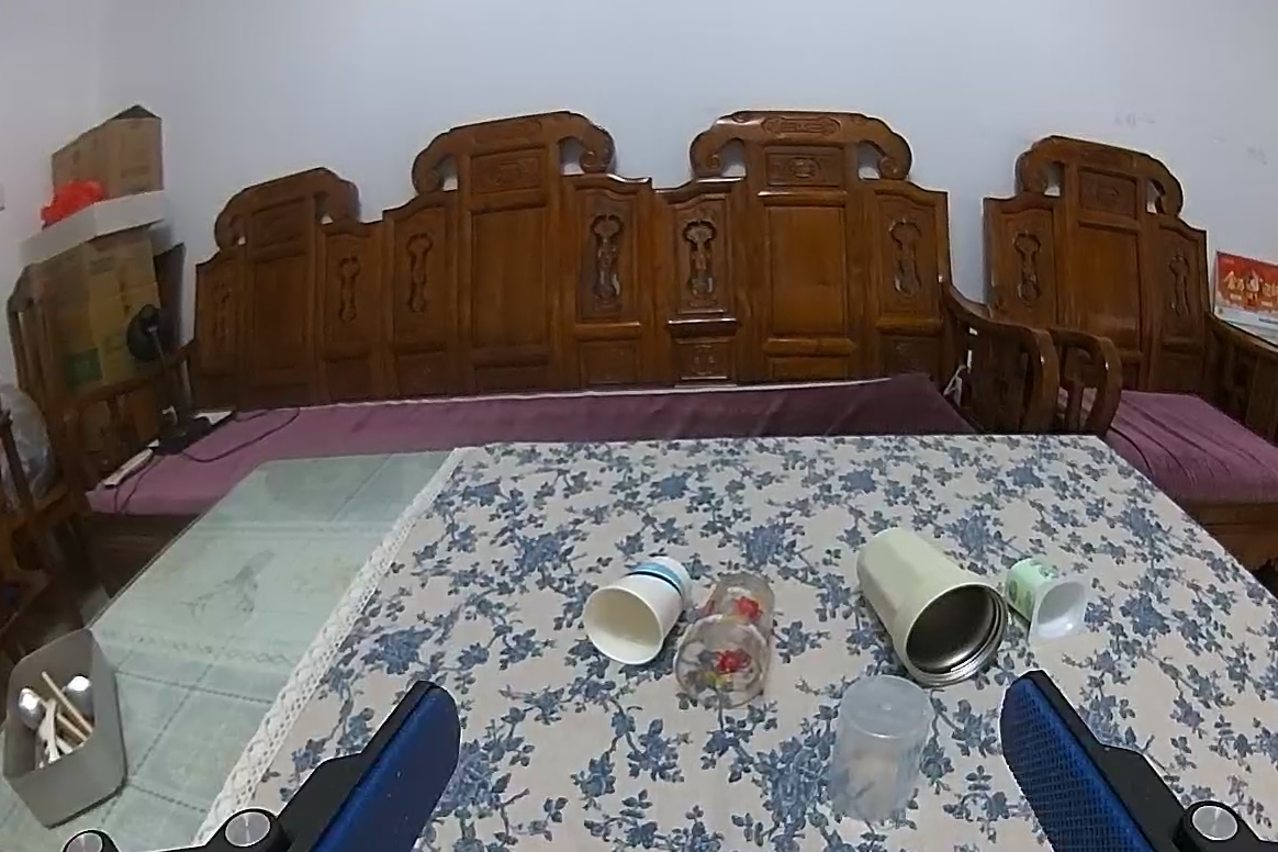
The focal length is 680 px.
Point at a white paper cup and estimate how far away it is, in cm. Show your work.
Location: (632, 616)
Edge pixels: (606, 656), (664, 558)
Span in the image = √((664 − 606)² + (656 − 558)²) = 114 px
Actual span ≈ 9.7 cm
Depth = focal length × actual span / span in the image = 680 × 9.7 / 114 = 57.9 cm
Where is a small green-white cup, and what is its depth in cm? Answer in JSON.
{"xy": [1053, 606], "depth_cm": 53.6}
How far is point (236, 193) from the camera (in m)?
1.444
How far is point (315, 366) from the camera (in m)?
1.549
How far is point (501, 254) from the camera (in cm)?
150.6
